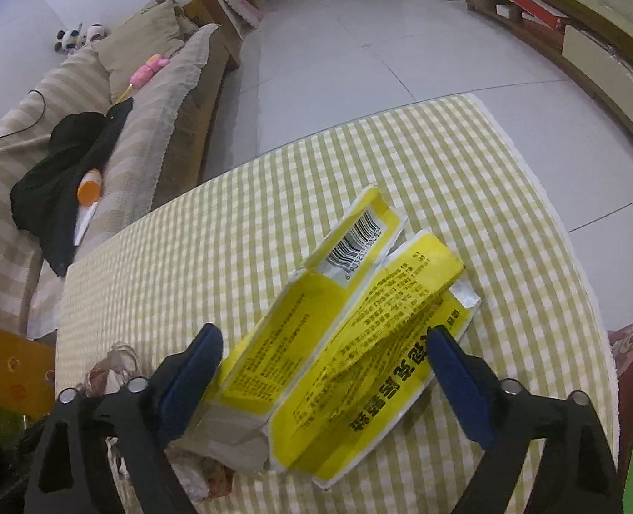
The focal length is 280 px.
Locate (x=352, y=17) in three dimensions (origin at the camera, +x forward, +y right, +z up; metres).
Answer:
(1.329, 0.224, 1.584)

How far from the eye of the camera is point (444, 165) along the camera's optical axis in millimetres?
160

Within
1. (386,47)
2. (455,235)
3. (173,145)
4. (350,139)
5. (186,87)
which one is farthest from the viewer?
(386,47)

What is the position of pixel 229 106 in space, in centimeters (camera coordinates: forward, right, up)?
(122.0, -44.5, 76.3)

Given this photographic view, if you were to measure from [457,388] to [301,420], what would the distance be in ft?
0.188

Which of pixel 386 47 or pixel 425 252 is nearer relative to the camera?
pixel 425 252

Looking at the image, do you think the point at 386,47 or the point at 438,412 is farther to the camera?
the point at 386,47

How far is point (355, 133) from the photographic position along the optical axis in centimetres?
19.6

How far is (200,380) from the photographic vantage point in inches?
3.26

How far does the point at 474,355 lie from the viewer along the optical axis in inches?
4.46

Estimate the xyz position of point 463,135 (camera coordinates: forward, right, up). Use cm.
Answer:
(16.4, 10.3, 8.5)

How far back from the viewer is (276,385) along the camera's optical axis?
101 mm

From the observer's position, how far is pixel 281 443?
0.092 metres

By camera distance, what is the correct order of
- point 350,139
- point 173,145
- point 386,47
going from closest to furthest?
point 350,139 → point 173,145 → point 386,47

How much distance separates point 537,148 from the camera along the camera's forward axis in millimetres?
584

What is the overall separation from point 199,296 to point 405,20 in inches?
70.50

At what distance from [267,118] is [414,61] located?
2.204ft

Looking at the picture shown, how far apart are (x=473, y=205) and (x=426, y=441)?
0.131 metres

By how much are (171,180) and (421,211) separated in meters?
0.654

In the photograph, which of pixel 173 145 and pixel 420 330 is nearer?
pixel 420 330

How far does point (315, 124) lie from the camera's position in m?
0.916

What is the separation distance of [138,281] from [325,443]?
211 mm

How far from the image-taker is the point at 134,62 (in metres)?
0.890
